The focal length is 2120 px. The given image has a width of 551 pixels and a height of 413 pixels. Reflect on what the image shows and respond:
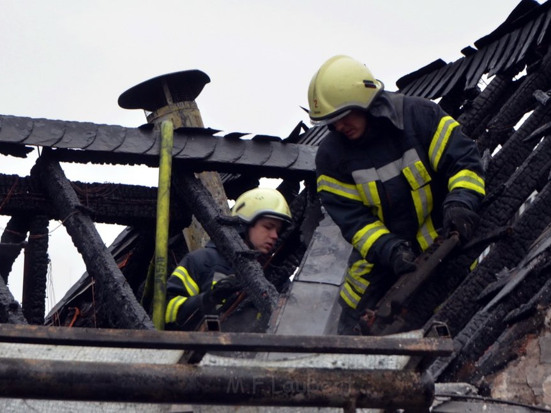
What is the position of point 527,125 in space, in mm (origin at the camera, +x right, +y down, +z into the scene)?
(1611, -519, 13566)

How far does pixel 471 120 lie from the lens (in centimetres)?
1514

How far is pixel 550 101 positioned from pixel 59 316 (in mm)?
6420

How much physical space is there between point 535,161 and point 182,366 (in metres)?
5.81

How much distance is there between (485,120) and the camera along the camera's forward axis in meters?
15.3

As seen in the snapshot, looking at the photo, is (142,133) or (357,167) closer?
(357,167)

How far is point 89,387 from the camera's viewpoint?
6.63 meters

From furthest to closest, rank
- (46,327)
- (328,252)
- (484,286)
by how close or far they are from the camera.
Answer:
1. (328,252)
2. (484,286)
3. (46,327)

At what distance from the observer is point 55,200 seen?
15836mm

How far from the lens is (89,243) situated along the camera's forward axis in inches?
589

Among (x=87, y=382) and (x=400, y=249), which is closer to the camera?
(x=87, y=382)

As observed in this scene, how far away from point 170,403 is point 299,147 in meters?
10.4

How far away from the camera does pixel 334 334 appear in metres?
12.4

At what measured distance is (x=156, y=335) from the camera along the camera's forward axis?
6726mm

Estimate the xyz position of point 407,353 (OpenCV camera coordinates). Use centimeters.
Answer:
(44, 49, 701)

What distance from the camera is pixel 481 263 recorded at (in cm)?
1178

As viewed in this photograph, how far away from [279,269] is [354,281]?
3907 mm

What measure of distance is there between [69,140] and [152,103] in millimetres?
2666

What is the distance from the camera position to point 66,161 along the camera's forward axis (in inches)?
635

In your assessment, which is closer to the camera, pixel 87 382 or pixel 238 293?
pixel 87 382

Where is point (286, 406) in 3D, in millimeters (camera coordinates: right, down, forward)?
(36, 664, 7022)

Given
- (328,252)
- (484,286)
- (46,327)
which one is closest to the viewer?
(46,327)

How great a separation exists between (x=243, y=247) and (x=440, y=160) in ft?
9.90
